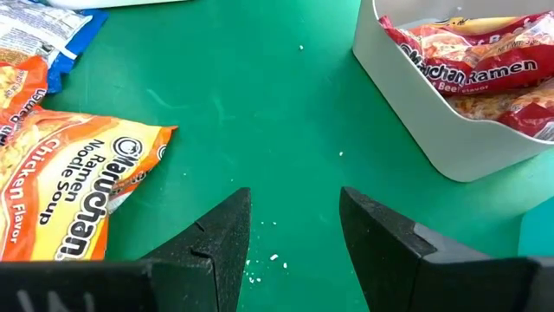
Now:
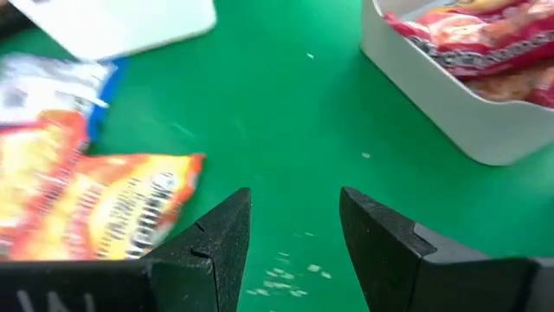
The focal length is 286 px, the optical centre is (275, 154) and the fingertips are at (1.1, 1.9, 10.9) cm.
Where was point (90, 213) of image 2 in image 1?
[39, 168]
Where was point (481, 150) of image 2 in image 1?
[450, 164]
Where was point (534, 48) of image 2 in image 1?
[512, 75]
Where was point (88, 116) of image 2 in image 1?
[51, 65]
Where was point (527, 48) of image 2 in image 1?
[506, 74]
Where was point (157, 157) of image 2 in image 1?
[124, 121]
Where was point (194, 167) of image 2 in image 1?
[163, 138]
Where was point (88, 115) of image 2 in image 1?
[52, 64]
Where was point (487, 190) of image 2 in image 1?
[450, 203]
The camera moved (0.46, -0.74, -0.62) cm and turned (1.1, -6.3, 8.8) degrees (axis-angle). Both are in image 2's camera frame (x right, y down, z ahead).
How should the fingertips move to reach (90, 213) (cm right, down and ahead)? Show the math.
Match in image 1: (39, 168)
Lens distortion: small, but the parallax is too slight for a reliable depth
Depth by eye ≈ 20.2 cm
Right of the camera ≈ -13.3 cm
Down from the camera ≈ 4.2 cm
Offset = (right, down, depth) − fingertips = (-13.3, 4.2, 20.2) − (1.1, 1.9, 10.9) = (-14.4, 2.3, 9.3) cm
Between the fingers? no
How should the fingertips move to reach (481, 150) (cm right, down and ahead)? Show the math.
Match in image 1: (450, 164)
Lens distortion: small, but the parallax is too slight for a reliable depth
Depth by eye ≈ 20.9 cm
Right of the camera ≈ 15.3 cm
Down from the camera ≈ -0.3 cm
Offset = (right, down, depth) − fingertips = (15.3, -0.3, 20.9) − (1.1, 1.9, 10.9) = (14.2, -2.2, 10.0) cm
Between the fingers? no
